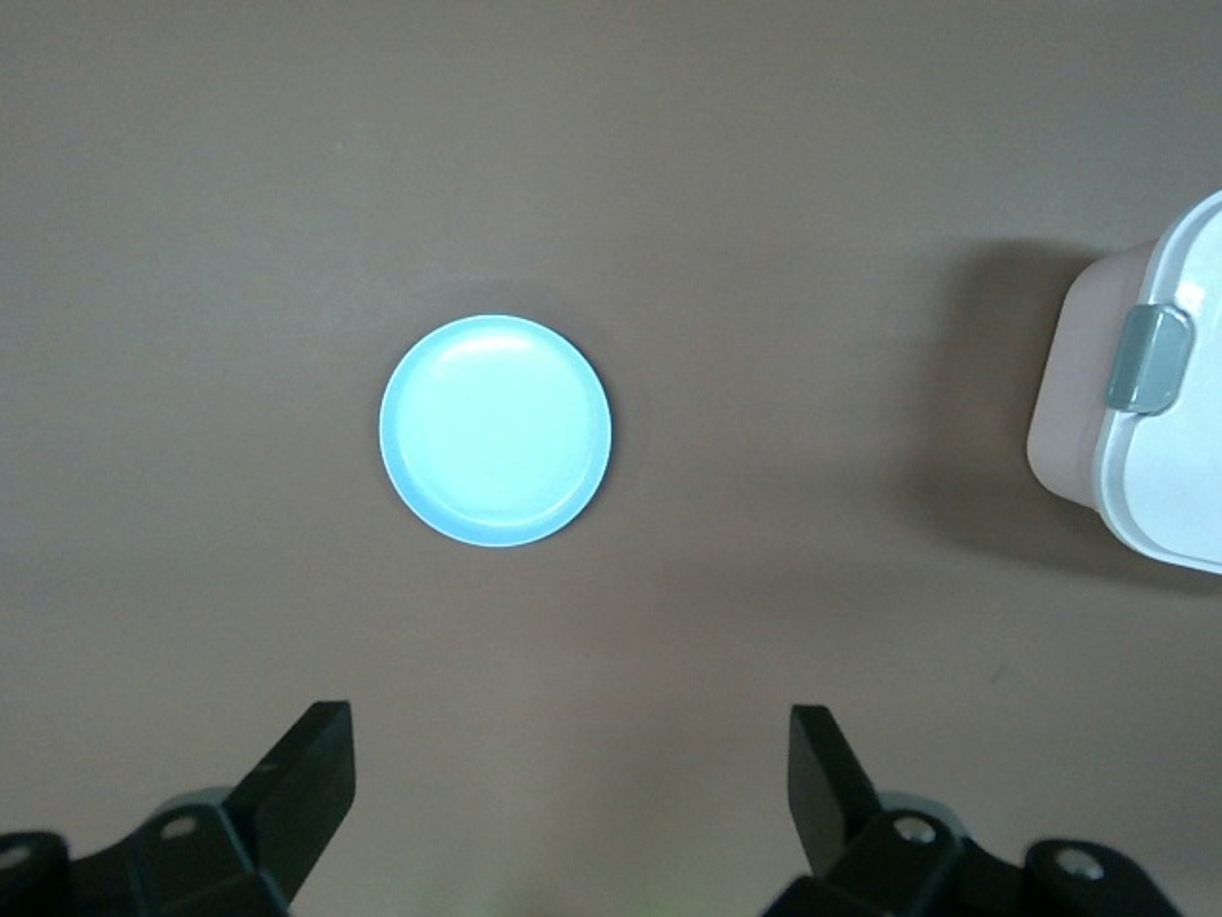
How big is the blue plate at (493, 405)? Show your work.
Actual size ≈ 18.4 cm
Edge pixels: (380, 430), (610, 430)
Apparent size = 610 − 380 = 230 px
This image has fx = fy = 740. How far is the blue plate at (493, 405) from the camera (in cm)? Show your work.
Depth = focal length × actual size ÷ apparent size = 740 × 18.4 ÷ 230 = 59.2 cm
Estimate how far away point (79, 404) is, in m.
0.61
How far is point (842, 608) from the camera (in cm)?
62.6
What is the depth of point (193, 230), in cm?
59.0
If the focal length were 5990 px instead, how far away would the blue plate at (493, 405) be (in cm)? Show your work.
Depth = focal length × actual size ÷ apparent size = 5990 × 18.4 ÷ 230 = 479.2 cm
